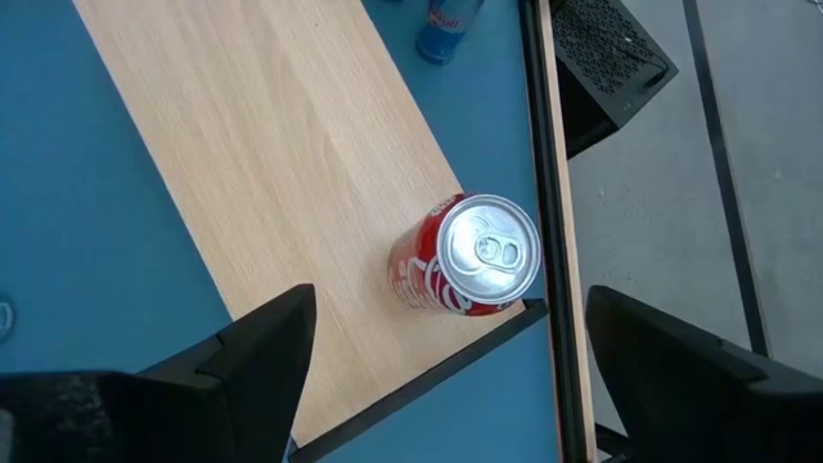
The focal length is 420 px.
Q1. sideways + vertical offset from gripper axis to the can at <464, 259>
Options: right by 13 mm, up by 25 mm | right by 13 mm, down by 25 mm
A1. right by 13 mm, down by 25 mm

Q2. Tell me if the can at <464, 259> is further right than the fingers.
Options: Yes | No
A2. Yes

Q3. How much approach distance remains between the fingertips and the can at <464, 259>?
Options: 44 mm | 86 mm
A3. 86 mm

